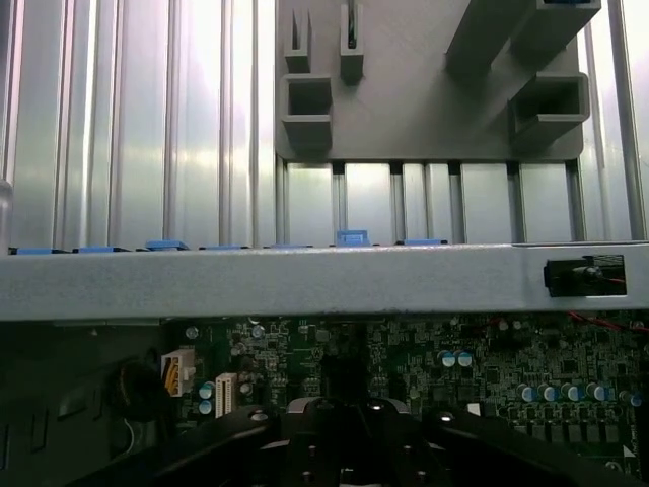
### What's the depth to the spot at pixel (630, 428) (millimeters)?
Approximately 231 mm.

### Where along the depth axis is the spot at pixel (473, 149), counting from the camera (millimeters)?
Maybe 270 mm.

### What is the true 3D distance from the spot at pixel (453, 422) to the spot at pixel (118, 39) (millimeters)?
Best guess: 335 mm.

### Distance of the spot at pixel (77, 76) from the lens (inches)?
The depth is 11.5 in.

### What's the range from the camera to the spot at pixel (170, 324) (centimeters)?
25.0 cm or so.

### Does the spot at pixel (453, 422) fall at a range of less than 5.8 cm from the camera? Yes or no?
No.

